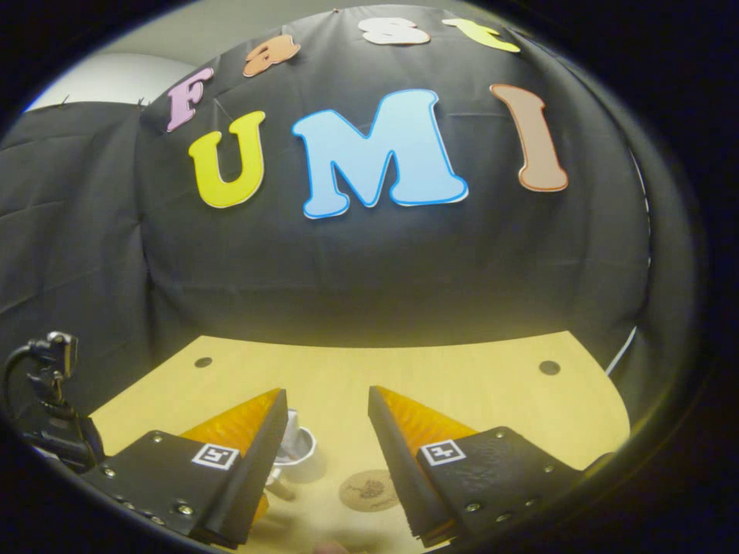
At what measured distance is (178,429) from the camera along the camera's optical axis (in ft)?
0.891

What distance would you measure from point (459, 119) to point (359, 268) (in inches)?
17.90

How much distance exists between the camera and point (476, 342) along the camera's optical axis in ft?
1.877

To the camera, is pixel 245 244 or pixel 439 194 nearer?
pixel 439 194

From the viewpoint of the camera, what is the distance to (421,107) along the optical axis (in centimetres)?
40.5

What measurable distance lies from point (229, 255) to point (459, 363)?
0.703 m

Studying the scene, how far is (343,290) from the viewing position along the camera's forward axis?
600 millimetres

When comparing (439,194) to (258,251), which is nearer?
(439,194)

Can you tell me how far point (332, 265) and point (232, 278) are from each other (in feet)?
1.090

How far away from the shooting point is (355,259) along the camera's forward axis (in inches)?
22.33

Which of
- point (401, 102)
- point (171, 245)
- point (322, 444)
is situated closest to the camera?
point (322, 444)

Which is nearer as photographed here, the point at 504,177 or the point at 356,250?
the point at 504,177

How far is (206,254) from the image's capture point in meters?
0.653

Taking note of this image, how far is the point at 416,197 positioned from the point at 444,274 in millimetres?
195

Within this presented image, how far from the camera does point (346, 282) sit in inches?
23.25

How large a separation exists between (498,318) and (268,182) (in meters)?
0.700

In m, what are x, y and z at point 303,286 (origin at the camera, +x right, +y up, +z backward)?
(-0.170, -0.028, -0.623)

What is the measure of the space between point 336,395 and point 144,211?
102.2 centimetres

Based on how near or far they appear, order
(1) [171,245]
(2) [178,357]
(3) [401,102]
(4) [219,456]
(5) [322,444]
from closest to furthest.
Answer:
(4) [219,456]
(5) [322,444]
(3) [401,102]
(2) [178,357]
(1) [171,245]

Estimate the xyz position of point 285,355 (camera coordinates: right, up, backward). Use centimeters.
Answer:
(-22.0, -24.1, -60.1)

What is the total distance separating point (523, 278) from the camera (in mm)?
495

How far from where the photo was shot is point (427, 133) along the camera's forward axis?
0.422 m

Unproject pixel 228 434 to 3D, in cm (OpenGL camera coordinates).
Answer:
(-5.8, -7.9, -7.4)
